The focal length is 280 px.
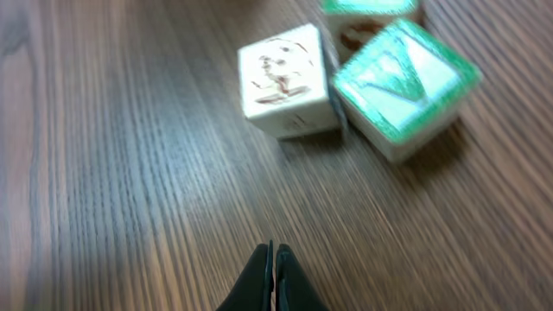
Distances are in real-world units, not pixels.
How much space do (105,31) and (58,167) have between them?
3.92 inches

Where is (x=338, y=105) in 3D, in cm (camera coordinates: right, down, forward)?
(2.5, -1.9, 10.7)

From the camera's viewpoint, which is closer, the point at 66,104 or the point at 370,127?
the point at 370,127

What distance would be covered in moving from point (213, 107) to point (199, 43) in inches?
1.66

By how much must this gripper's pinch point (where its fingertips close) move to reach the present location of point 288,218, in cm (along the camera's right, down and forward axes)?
(0.6, -0.8, 2.3)

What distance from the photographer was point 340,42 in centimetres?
11.0

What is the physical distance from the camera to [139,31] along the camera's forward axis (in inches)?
7.13

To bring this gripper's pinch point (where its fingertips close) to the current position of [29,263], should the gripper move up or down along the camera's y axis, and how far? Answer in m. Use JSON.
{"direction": "down", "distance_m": 0.036}

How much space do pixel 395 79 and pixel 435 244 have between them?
58 mm

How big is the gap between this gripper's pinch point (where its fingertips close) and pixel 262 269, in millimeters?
22

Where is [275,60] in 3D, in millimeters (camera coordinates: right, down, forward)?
(0, -33, 99)

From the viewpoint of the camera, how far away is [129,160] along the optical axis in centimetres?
16.1

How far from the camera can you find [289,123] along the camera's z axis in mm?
107

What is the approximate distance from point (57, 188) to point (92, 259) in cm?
6.0

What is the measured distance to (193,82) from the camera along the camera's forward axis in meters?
0.153

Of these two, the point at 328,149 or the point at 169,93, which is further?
the point at 169,93

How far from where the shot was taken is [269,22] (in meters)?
0.141

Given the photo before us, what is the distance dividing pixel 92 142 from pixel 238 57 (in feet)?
0.363

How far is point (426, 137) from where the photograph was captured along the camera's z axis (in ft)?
0.303

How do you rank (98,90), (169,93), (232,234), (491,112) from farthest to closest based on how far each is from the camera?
(98,90)
(169,93)
(232,234)
(491,112)

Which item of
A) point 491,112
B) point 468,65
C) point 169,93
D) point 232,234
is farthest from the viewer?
point 169,93

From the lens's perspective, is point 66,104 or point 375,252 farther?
point 66,104

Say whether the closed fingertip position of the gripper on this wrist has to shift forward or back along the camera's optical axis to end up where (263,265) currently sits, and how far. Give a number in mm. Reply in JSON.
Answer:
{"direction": "back", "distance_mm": 19}

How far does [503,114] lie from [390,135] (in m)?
0.048

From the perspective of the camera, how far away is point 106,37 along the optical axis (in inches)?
7.65

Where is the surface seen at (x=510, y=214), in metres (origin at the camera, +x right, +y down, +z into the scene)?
(0.076, 0.019, 0.089)

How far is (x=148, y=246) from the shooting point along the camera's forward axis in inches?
5.67
